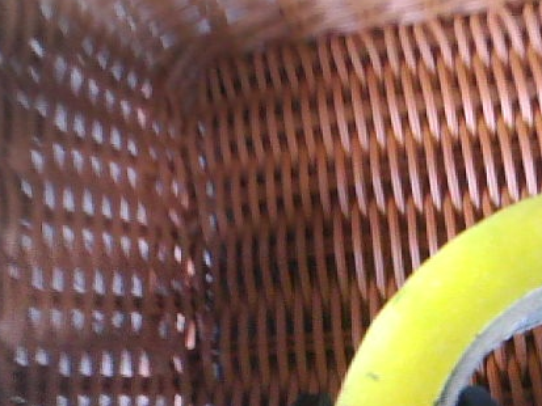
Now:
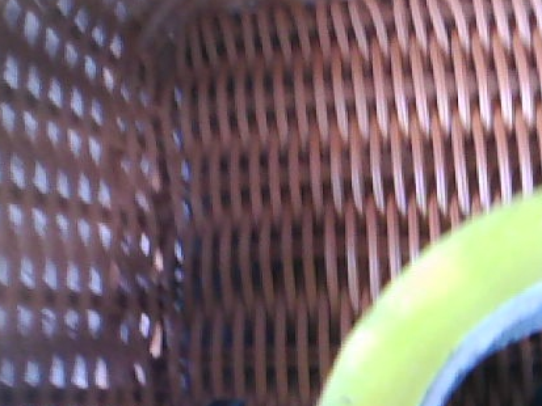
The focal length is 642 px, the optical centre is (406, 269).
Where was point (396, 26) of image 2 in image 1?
[388, 54]
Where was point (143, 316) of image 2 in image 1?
[179, 315]
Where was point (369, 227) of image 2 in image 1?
[373, 226]
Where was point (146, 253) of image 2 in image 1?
[179, 261]
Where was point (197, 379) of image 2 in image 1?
[228, 366]
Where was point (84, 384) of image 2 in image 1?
[130, 375]
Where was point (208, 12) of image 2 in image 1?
[224, 54]
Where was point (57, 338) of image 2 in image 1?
[105, 337]
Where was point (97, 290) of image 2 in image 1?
[139, 294]
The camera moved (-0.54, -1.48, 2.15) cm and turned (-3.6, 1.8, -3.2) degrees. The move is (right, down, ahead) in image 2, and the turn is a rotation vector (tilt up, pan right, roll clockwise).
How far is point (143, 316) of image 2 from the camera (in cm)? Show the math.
In image 1: (179, 315)
Lens distortion: small
Without the rotation = (179, 315) rotated by (3.6, -1.8, 3.2) degrees = (155, 261)
Shift in y = 261 - 316 = -55 px
Pixels from centre = 261 - 269 = -8 px
Depth = (focal length * move down - pixels from centre * move ahead) / shift = (642 * (-1.48) - (-8) * 2.15) / (-55) = (-950.16 - (-17.2)) / (-55) = -932.96 / (-55) = 17.0 cm
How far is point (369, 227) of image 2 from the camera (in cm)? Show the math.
In image 1: (373, 226)
Lens distortion: small
Without the rotation = (373, 226) rotated by (3.6, -1.8, 3.2) degrees = (356, 183)
Shift in y = 183 - 227 = -44 px
Pixels from centre = 183 - 269 = -86 px
Depth = (focal length * move down - pixels from centre * move ahead) / shift = (642 * (-1.48) - (-86) * 2.15) / (-44) = (-950.16 - (-184.9)) / (-44) = -765.26 / (-44) = 17.4 cm
